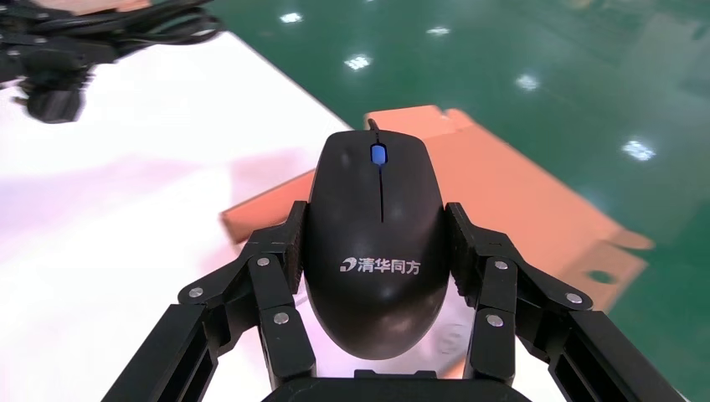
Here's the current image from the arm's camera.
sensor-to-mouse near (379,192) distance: 0.14 metres
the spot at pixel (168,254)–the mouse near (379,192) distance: 0.32 metres
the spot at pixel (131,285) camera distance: 0.35 metres
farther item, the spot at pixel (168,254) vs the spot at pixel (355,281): the spot at pixel (168,254)
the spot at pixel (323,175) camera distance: 0.15 metres
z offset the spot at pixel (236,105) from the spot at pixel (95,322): 0.23 metres
